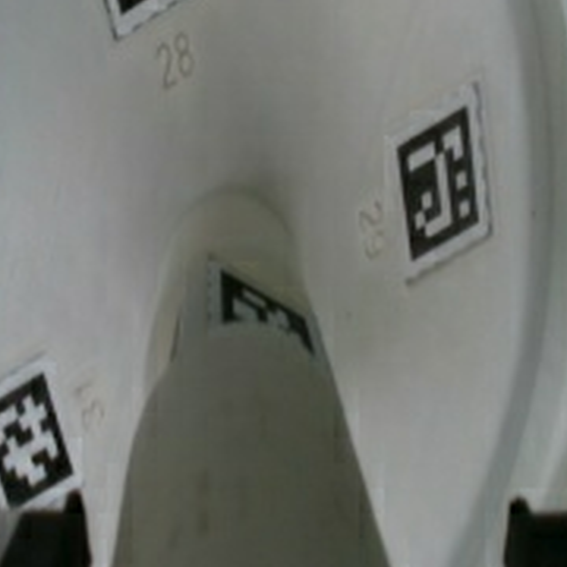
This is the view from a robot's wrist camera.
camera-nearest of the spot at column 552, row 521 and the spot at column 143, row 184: The spot at column 552, row 521.
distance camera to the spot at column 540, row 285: 152 mm.
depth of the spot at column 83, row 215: 132 mm.
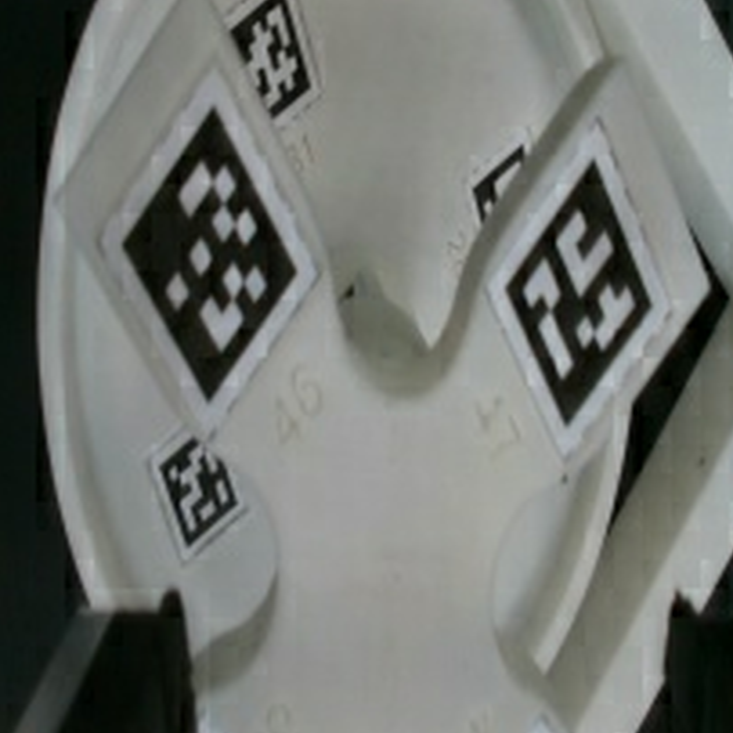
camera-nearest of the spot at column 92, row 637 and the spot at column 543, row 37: The spot at column 92, row 637.
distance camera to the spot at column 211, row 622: 217 mm.
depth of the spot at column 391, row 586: 105 mm.
